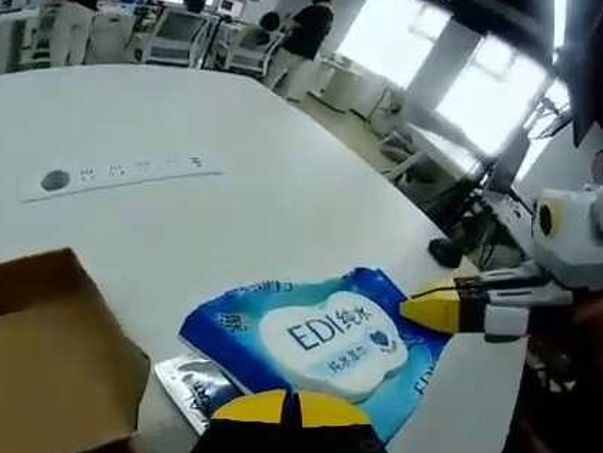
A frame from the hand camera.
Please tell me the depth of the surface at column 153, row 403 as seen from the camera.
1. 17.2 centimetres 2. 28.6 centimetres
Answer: 1.
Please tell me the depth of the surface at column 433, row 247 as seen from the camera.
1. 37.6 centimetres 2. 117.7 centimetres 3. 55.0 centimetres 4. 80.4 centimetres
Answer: 3.
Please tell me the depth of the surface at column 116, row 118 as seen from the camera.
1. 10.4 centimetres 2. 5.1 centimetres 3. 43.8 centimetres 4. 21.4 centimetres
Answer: 3.
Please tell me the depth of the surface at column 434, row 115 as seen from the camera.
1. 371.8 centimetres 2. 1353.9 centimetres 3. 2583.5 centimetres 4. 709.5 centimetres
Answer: 1.
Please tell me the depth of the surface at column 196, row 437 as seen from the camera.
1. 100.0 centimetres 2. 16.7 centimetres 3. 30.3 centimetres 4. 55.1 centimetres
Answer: 2.
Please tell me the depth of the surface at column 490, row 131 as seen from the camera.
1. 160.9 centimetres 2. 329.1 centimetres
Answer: 2.
